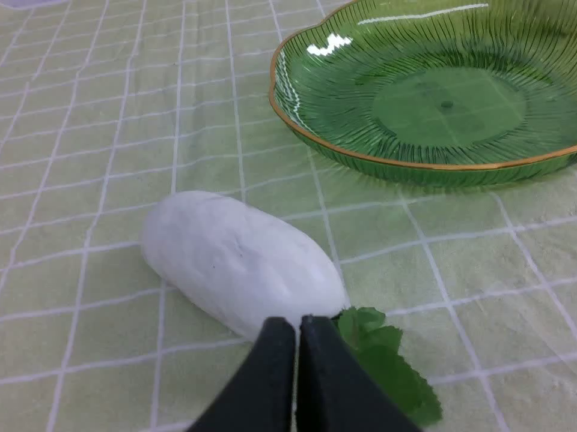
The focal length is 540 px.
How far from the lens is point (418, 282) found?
0.905 ft

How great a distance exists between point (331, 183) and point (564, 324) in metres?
0.153

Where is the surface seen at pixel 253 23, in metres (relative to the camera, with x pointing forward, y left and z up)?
(0.546, 0.035, 0.193)

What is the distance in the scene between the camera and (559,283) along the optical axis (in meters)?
0.264

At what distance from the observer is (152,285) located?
0.298 metres

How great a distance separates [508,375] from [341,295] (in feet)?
0.256

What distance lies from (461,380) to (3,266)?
0.264m

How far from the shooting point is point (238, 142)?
39.3cm

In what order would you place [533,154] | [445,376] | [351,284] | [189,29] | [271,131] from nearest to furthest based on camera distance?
[445,376]
[351,284]
[533,154]
[271,131]
[189,29]

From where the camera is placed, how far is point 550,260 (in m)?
0.275

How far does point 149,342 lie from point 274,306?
0.265ft

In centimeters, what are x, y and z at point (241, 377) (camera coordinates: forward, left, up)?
(8.9, 0.8, -2.6)

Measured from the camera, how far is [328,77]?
41.6 centimetres

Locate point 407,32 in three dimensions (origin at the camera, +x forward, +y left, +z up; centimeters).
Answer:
(43.2, -9.3, 14.5)

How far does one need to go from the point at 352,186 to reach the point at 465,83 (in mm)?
140

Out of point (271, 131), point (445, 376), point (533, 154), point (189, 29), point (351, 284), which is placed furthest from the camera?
point (189, 29)

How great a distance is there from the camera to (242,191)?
35.1 cm

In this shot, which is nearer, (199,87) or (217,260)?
(217,260)

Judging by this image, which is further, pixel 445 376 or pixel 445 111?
pixel 445 111

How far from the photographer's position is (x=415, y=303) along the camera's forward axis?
0.875 feet

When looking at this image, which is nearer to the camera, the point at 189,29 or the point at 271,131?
the point at 271,131

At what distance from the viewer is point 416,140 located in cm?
36.4

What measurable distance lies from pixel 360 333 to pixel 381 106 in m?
0.218
